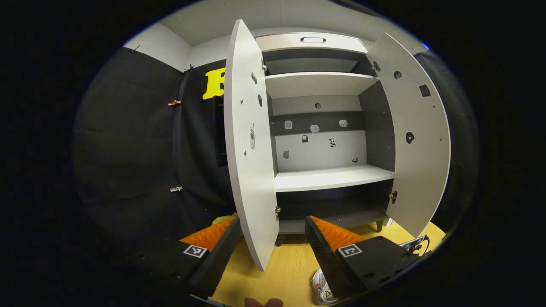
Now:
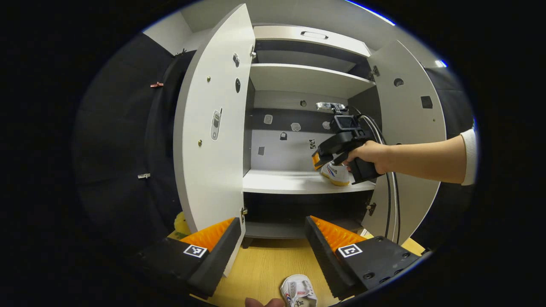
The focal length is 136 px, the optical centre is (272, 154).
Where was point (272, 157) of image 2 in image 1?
[297, 158]
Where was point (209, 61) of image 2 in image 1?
[237, 85]
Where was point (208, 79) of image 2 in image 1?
[241, 101]
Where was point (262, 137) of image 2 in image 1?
[285, 142]
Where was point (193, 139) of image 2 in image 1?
[240, 151]
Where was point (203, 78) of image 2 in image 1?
[238, 101]
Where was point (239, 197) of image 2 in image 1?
[273, 197]
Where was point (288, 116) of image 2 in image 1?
[306, 119]
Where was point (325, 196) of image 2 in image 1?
[348, 189]
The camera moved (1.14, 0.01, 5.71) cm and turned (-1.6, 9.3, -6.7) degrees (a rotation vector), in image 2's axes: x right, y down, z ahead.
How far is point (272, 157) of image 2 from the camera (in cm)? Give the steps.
Match in image 1: (297, 158)
Lens distortion: small
Corrected for the turn = (297, 158) rotated by (1.6, -9.3, 6.7) degrees = (274, 156)
Parallax in x = 274 - 272 = 2 px, too small to triangulate
Depth by eye ≈ 64.7 cm
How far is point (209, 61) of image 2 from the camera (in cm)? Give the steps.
Match in image 1: (237, 85)
Lens distortion: too large to triangulate
Depth by eye ≈ 12.9 cm
